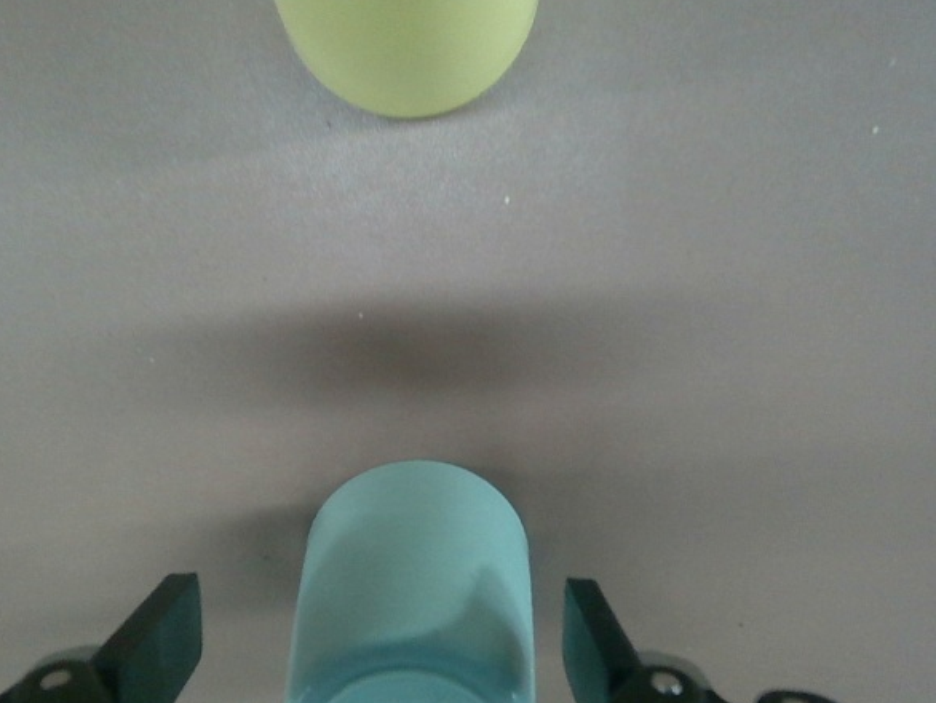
Straight-line distance, gripper fingertips to the mint-green cup at (412,652)? Answer in a sentence. Answer: The gap between the jaw tips and the mint-green cup at (412,652) is about 1.5 inches.
